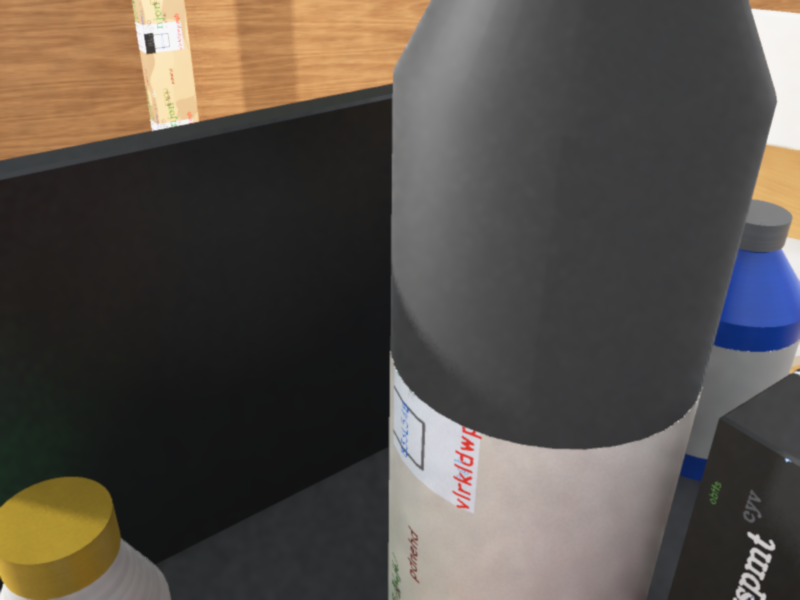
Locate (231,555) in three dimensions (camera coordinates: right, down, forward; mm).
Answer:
(-76, 116, 353)

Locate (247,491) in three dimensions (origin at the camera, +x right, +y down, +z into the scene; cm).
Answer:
(-7.0, 8.7, 35.6)

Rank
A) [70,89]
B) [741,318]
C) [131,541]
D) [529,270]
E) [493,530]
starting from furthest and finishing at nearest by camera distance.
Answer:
[70,89] → [741,318] → [131,541] → [493,530] → [529,270]

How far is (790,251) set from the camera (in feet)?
4.60

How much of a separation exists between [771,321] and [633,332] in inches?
8.35

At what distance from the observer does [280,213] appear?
10.20 inches

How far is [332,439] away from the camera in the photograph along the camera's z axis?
0.37 meters

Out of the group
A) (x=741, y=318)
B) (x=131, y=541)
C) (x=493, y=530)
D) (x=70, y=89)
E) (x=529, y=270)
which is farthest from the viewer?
(x=70, y=89)

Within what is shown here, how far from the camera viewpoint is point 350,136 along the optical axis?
25.7 centimetres

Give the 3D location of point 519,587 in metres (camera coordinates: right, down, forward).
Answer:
(0.033, 0.079, 0.213)

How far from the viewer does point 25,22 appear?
2.52m

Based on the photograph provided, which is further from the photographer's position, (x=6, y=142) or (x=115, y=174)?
(x=6, y=142)

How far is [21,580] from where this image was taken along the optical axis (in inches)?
7.55

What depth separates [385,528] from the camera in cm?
36.8

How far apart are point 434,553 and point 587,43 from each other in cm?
14.5

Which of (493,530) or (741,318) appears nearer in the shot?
(493,530)

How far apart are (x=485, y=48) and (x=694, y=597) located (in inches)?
6.07

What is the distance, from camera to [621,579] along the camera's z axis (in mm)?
219

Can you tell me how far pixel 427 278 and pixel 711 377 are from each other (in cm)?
23.5

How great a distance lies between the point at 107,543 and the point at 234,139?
0.12 meters

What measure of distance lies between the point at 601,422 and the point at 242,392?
0.17m

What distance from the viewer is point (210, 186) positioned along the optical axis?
234 mm
